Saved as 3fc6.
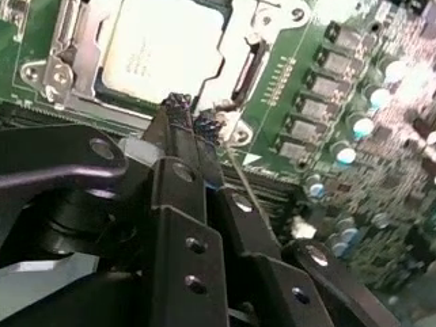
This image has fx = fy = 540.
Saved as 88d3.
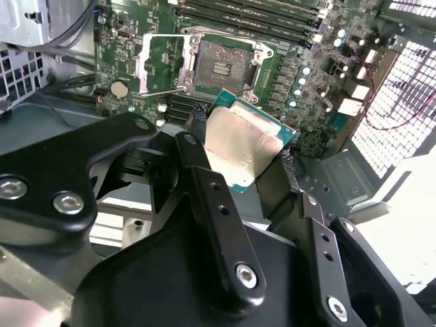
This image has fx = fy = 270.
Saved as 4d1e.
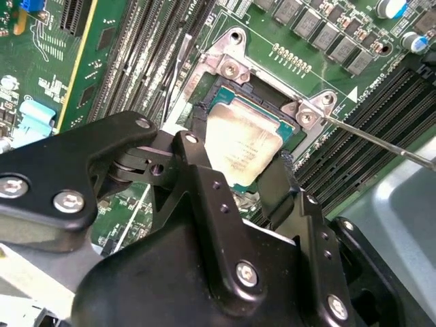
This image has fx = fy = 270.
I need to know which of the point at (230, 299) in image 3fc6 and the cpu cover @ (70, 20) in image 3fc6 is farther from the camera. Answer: The cpu cover @ (70, 20) in image 3fc6.
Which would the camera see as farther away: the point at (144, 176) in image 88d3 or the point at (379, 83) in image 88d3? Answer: The point at (379, 83) in image 88d3.
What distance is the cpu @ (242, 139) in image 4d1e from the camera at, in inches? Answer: 5.6in.
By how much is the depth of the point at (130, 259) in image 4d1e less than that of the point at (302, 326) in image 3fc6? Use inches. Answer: 1.1in.
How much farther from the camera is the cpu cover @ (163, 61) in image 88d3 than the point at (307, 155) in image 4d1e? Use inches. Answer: 5.8in.
